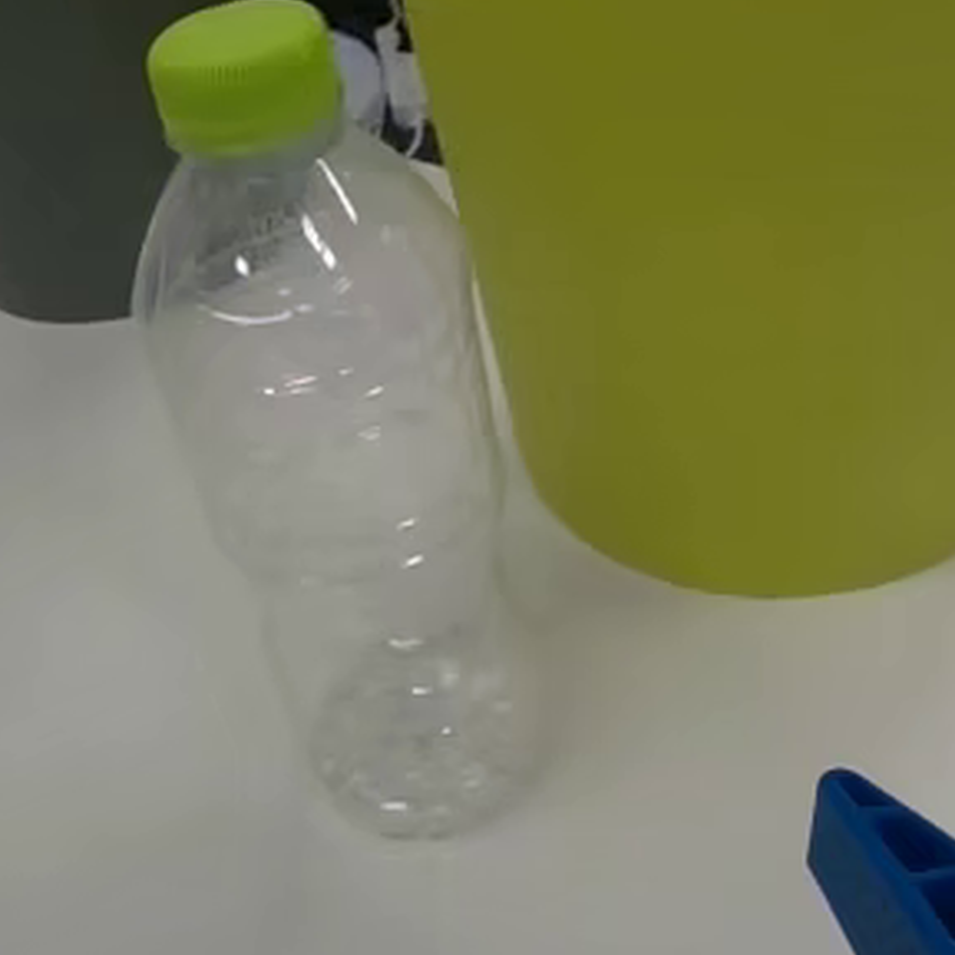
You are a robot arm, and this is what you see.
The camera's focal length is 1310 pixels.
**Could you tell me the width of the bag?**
I don't see the bag anywhere in the frame.

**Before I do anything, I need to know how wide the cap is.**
0.031m wide.

